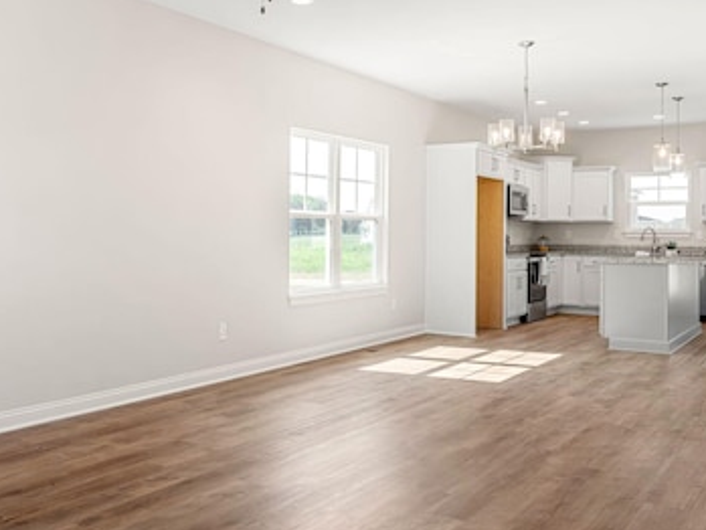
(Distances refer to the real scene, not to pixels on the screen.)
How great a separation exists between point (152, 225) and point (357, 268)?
2895 mm

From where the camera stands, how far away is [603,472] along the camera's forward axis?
12.4ft

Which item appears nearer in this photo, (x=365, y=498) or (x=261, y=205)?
(x=365, y=498)

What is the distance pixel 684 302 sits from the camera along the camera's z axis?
8464 millimetres

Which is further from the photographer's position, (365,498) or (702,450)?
(702,450)

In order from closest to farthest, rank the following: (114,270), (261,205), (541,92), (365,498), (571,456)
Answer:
(365,498), (571,456), (114,270), (261,205), (541,92)

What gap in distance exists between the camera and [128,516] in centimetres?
307

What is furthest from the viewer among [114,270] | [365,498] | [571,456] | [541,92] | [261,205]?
[541,92]

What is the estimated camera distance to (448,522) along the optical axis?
121 inches

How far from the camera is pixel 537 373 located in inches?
256

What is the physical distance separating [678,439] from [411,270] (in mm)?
4508

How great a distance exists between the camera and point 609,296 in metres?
7.92

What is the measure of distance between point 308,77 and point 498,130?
181 centimetres

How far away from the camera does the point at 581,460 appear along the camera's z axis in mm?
3986

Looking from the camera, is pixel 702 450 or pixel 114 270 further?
pixel 114 270

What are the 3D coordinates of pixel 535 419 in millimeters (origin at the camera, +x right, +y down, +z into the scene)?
(1122, 958, 4842)

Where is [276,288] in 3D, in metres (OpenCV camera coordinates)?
(-0.67, 0.20, 6.63)

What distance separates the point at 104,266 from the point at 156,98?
127cm

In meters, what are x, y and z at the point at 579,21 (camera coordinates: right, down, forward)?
(1.68, -1.82, 5.82)

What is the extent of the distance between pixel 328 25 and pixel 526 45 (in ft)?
5.72

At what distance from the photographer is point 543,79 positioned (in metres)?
7.90

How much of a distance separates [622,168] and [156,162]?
809 cm

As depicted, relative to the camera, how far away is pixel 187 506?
126 inches
